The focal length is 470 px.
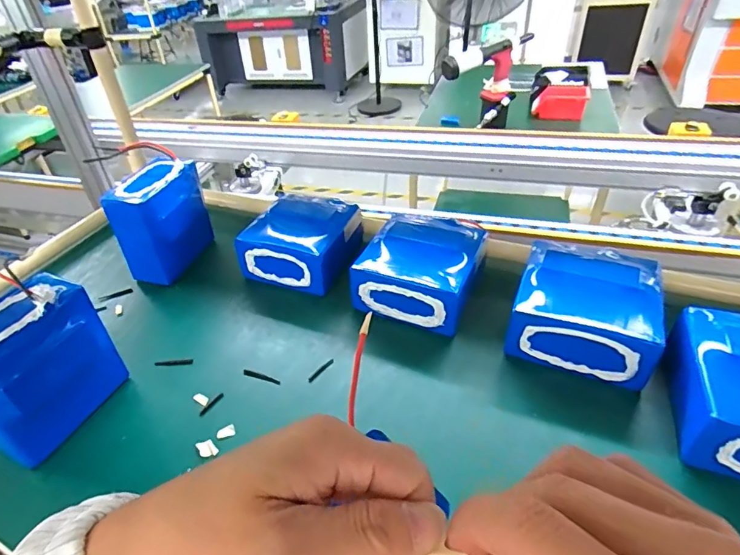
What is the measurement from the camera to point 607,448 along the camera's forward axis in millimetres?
480

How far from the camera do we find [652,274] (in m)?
0.55

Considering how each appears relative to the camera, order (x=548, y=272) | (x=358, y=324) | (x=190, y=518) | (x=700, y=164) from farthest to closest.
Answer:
1. (x=700, y=164)
2. (x=358, y=324)
3. (x=548, y=272)
4. (x=190, y=518)

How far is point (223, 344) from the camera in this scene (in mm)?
613

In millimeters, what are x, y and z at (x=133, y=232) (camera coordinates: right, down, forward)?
(-352, -66, 662)

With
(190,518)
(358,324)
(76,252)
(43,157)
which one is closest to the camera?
(190,518)

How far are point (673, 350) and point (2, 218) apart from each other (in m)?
2.67

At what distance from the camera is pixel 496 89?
54.27 inches

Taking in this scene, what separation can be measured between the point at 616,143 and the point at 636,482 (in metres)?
1.29

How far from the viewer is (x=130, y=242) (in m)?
0.67

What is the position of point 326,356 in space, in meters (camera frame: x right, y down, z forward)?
(-0.056, 0.098, 0.579)

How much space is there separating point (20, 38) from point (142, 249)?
46.8 cm

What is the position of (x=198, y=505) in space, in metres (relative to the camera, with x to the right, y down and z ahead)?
(-0.063, 0.083, 0.165)

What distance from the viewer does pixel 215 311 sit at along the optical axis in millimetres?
664

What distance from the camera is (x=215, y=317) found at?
65.1cm

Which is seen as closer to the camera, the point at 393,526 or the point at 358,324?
the point at 393,526

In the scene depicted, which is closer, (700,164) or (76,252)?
(76,252)

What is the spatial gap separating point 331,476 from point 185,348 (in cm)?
50.2

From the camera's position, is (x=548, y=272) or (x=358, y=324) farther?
(x=358, y=324)

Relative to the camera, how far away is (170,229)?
2.141 ft

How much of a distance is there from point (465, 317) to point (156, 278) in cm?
46.2

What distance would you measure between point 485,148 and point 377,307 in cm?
88.4

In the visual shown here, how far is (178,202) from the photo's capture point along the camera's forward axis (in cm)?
66.1
